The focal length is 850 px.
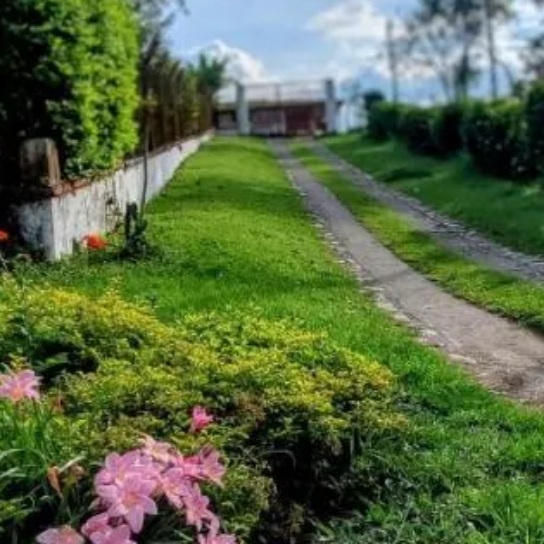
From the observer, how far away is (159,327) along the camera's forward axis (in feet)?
12.8

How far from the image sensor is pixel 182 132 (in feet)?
61.1

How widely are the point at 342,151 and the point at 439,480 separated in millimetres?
26980

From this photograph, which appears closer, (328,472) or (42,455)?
(42,455)

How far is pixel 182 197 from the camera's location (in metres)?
11.8

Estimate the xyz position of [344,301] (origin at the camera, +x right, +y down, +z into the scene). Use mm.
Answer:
(534, 211, 6260)

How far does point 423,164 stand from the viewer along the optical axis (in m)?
21.5

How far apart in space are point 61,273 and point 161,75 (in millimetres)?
8988

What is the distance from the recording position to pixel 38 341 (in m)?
3.68

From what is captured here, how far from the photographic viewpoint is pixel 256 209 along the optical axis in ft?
36.8

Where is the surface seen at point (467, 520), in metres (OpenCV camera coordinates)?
(0.61, 0.77, 2.70)

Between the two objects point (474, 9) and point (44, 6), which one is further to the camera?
point (474, 9)

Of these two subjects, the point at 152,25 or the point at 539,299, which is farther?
the point at 152,25

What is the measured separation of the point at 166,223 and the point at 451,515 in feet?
21.2

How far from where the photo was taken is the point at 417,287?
7.50m

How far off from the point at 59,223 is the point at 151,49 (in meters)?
6.12

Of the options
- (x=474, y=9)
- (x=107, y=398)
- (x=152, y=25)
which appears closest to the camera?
(x=107, y=398)

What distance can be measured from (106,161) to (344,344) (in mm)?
4642

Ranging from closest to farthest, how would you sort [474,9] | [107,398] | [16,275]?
[107,398]
[16,275]
[474,9]

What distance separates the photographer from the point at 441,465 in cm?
311

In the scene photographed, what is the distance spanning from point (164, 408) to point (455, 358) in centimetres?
252

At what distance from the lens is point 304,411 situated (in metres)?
3.04

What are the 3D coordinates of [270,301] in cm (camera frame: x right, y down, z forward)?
(-1, 19, 579)
